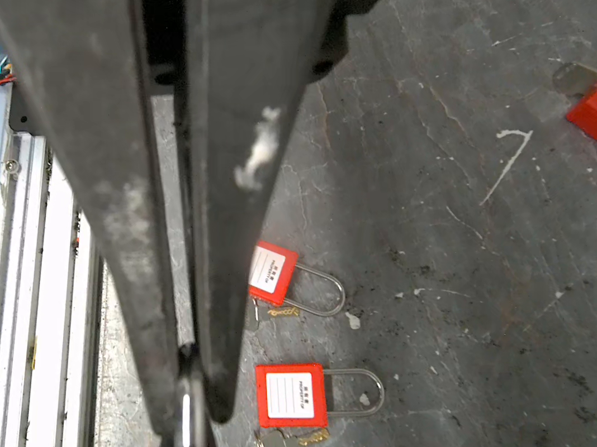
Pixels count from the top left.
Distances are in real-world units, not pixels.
I'd like to know the distance between the spot at pixel 213,368 and the spot at pixel 321,349. About 23.4 cm, straight-line.
How much distance separates the camera from the spot at pixel 278,392? Approximately 25.5 cm.
Please determine how far apart the spot at pixel 512,424 and the spot at pixel 108,370 are. Just about 28.5 cm.
Could you tell me how far apart the spot at pixel 344,177 and the spot at pixel 505,446 really are? They're about 20.6 cm apart.
How far off is the spot at pixel 321,349 from whoever took this picture? 28.8 cm.
From the camera, how far is the spot at pixel 344,177? 32.7 cm, roughly.
